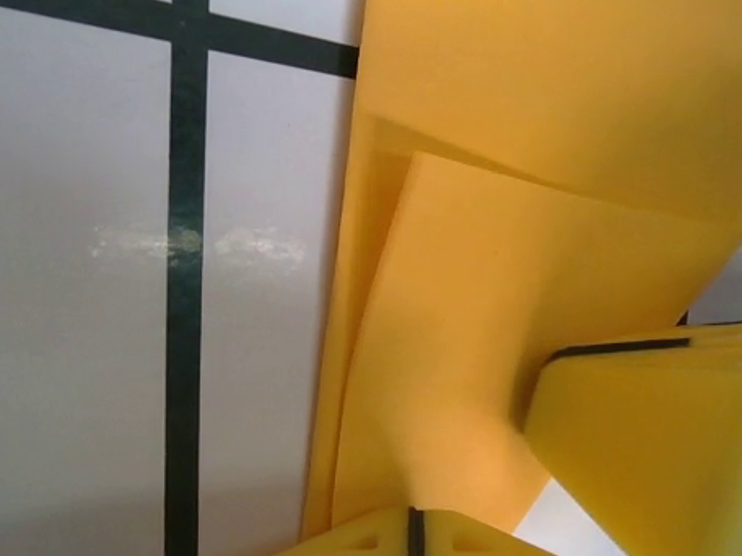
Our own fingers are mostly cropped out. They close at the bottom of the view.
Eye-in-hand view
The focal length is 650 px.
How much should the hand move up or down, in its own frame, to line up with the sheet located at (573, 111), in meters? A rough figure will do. 0.05 up
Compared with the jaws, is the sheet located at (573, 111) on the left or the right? right
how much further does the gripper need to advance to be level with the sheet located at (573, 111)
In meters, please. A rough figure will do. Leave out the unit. 0.04
